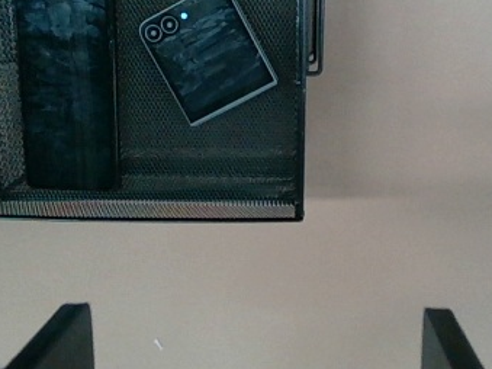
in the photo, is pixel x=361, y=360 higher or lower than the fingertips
Lower.
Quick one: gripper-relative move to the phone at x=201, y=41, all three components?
2.2 inches to the left; 3.4 inches up; 9.6 inches forward.
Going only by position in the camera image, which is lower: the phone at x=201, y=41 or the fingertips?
The fingertips.
